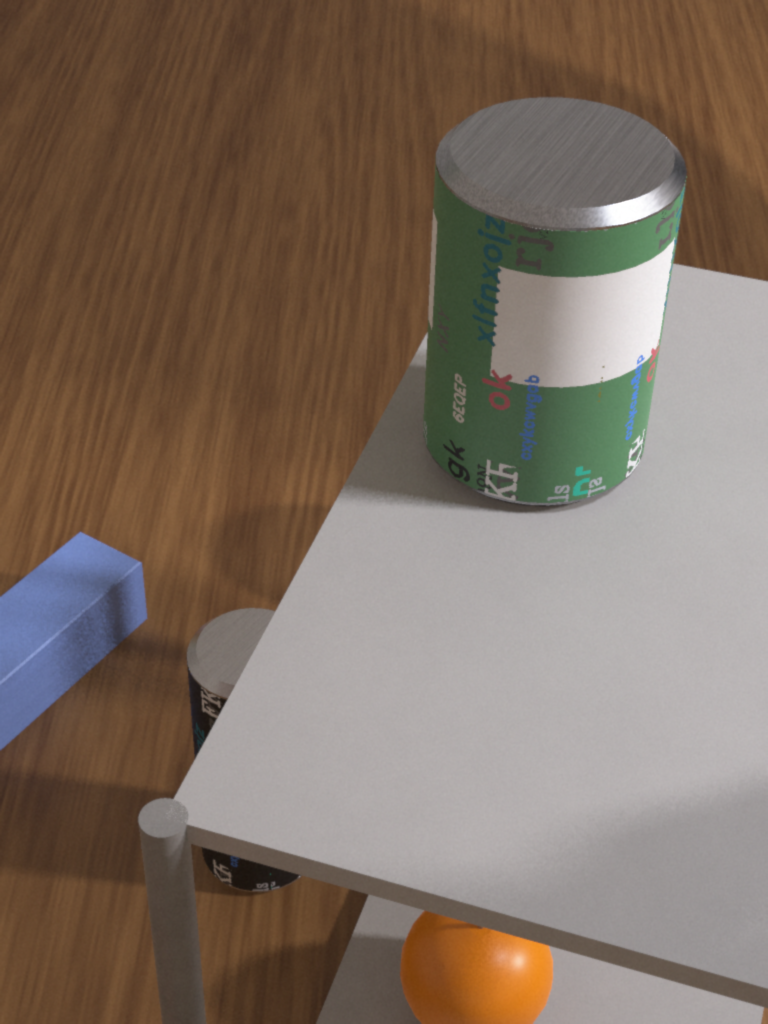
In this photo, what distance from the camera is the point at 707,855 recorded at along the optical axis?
1.441 ft

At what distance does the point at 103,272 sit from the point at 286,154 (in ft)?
0.67

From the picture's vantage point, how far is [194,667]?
0.69 metres

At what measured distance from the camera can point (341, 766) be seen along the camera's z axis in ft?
1.51

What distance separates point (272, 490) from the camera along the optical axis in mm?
974

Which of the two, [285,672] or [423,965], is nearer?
[285,672]

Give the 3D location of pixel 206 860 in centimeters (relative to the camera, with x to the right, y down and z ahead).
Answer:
(-8.0, 15.8, 76.4)

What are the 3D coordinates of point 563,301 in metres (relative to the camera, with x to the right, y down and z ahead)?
(0.052, -0.061, 0.487)

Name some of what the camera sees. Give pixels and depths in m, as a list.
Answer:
- can [548, 296]: 0.486 m

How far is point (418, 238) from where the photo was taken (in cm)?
118.4

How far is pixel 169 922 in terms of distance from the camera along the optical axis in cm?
46.4

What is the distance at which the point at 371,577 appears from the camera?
516mm

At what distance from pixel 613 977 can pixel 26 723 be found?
310 mm

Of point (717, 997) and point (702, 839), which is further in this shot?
point (717, 997)

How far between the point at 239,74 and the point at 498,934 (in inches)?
34.84

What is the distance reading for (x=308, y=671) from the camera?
48.6cm

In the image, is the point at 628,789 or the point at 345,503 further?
the point at 345,503

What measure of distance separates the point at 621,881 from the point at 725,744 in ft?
0.19
